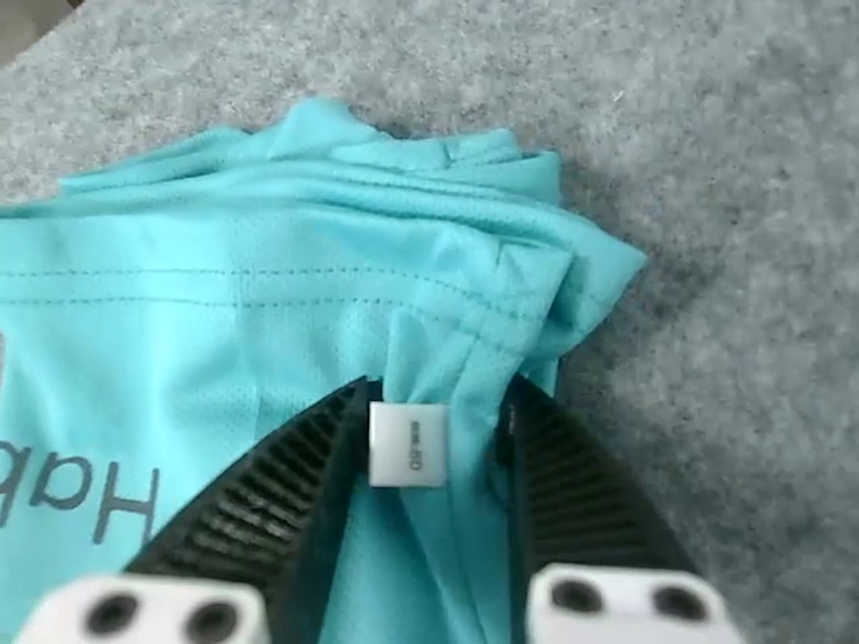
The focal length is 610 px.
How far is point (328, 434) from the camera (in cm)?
11.0
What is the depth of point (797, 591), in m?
0.123
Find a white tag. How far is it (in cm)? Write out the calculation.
Location: (407, 446)
Edge pixels: (408, 404), (408, 486)
Size in pixels = 486 - 404 = 82 px
Physical size ≈ 1.6 cm
Depth = focal length * physical size / size in pixels = 610 * 1.6 / 82 = 11.9 cm
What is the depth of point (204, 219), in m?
0.139
